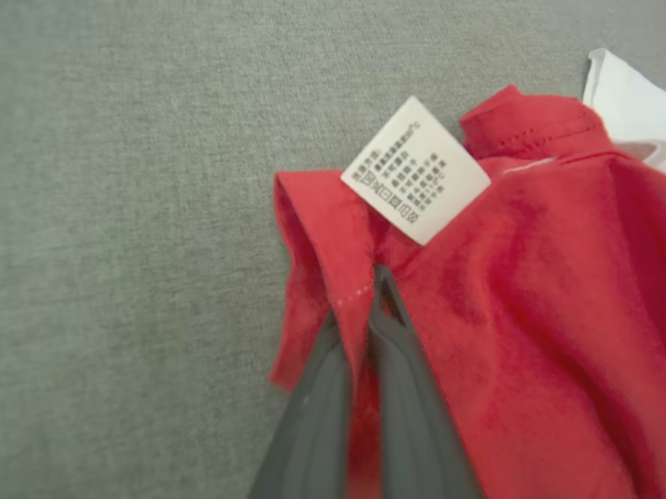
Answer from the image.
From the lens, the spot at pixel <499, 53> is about 14.2 centimetres away.
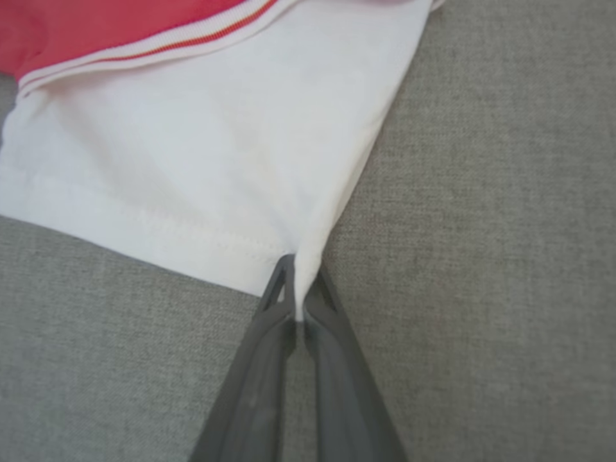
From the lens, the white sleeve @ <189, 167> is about 10.8 centimetres away.
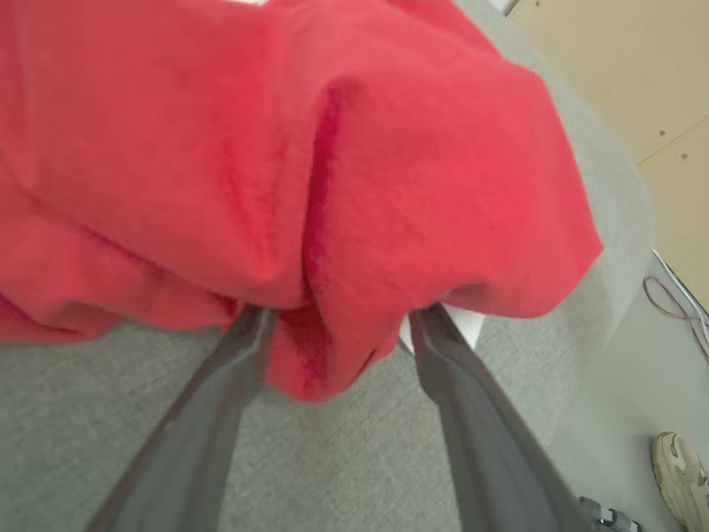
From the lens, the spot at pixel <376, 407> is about 14.4 centimetres away.
